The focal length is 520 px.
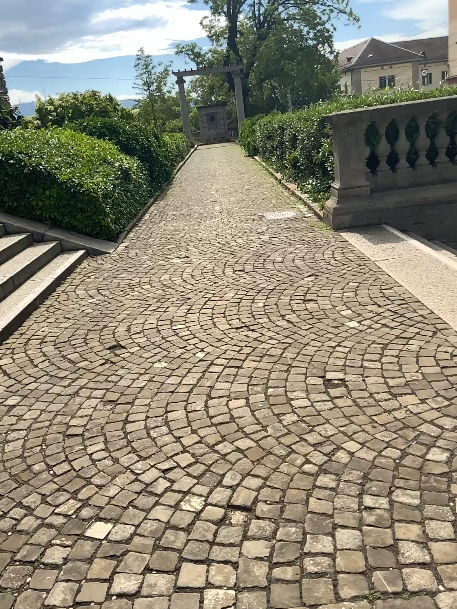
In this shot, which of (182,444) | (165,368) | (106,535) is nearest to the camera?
(106,535)

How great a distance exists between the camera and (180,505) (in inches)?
84.2

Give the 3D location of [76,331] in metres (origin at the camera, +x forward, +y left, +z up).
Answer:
(4.37, 1.27, -0.23)

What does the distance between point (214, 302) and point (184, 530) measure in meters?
2.72

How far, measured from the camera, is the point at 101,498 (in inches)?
88.4

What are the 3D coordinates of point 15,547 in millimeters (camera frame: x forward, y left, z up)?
(2049, 832, -950)

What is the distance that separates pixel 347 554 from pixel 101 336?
2.82 metres

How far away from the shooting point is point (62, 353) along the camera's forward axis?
3.92 meters

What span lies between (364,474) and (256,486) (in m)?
0.45

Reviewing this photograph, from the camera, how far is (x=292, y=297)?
444 cm

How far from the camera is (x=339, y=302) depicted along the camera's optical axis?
4220mm

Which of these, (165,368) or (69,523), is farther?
(165,368)

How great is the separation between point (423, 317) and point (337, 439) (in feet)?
5.36

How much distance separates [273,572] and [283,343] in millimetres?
1921

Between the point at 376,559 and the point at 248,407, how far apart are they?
3.80 ft

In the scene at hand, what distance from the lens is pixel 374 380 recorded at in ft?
9.70

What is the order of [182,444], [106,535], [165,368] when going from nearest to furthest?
1. [106,535]
2. [182,444]
3. [165,368]

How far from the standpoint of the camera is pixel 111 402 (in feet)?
10.1

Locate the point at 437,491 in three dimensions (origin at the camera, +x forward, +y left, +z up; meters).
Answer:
(2.04, -0.81, -0.73)

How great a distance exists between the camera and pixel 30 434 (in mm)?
2849

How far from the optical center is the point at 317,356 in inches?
131
